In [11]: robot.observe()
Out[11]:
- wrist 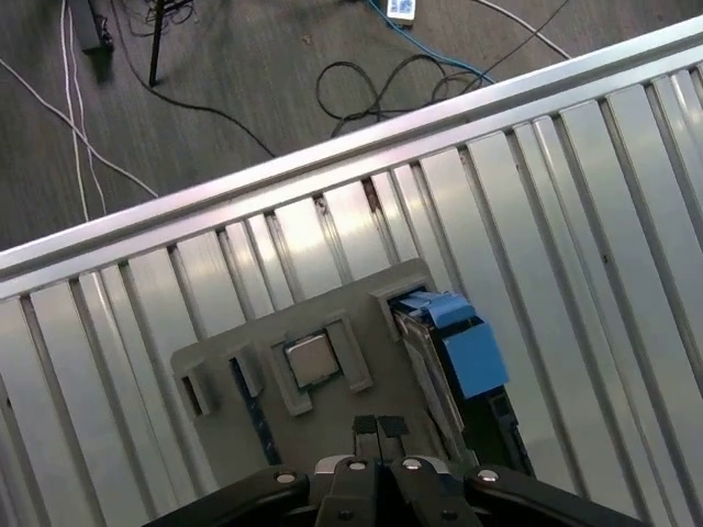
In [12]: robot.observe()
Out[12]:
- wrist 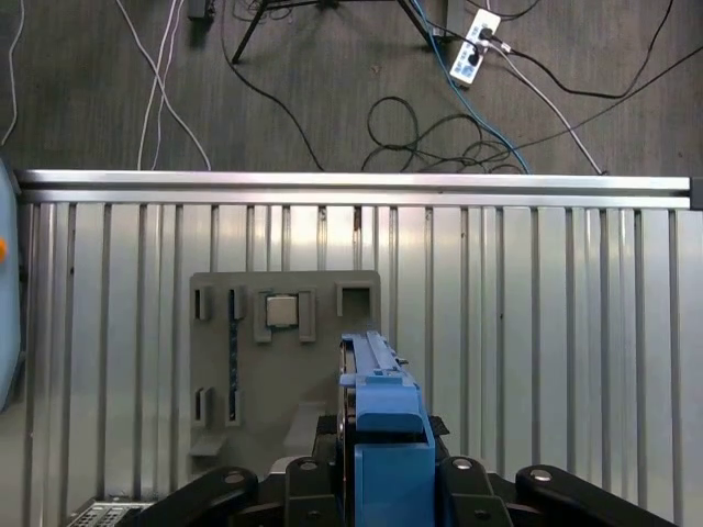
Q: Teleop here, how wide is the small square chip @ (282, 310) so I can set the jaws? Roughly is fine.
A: 3 centimeters.
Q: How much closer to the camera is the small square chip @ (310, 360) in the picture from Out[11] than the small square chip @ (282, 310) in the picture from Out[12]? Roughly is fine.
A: 15 centimeters.
